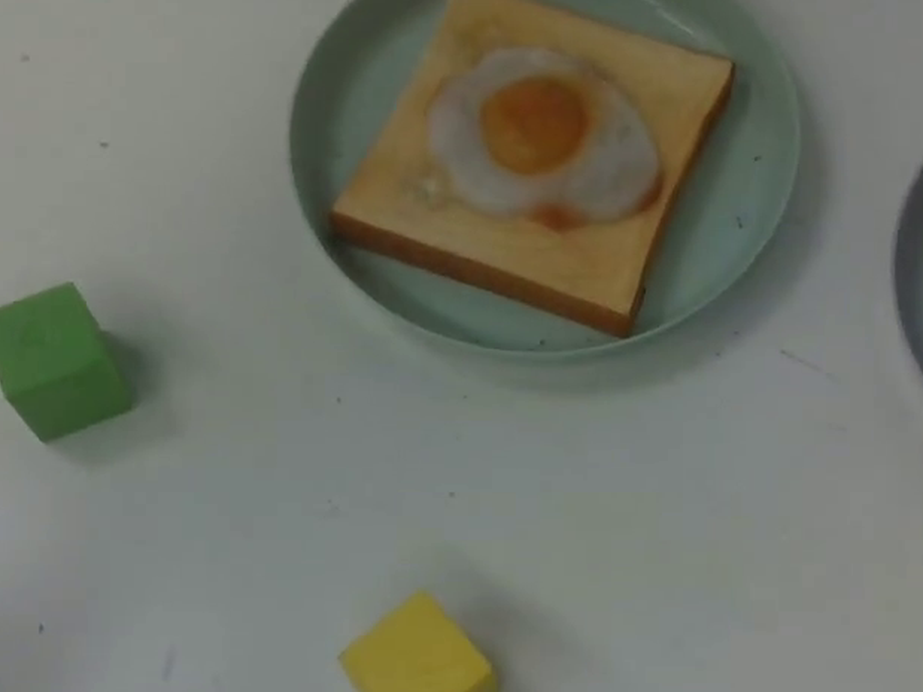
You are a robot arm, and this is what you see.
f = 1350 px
The real-world width of the green cube located at (54,358) is close to 40mm.
From the lens, the yellow cube located at (419,673) is about 429mm away.
The z-distance from the camera to the green cube located at (54,358) is 467mm.
